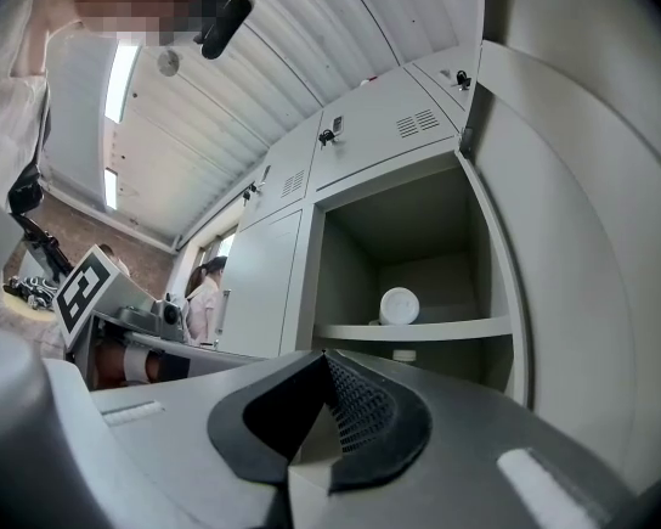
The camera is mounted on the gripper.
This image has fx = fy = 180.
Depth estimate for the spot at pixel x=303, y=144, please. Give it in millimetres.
roughly 470 mm
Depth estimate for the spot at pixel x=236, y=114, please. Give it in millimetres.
roughly 1282 mm
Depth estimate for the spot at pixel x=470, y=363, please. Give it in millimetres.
roughly 380 mm
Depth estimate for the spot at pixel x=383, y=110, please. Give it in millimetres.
roughly 311 mm
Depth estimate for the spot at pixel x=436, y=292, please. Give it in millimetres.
roughly 507 mm
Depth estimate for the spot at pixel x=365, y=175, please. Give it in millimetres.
roughly 273 mm
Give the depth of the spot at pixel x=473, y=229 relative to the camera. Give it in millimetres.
roughly 325 mm
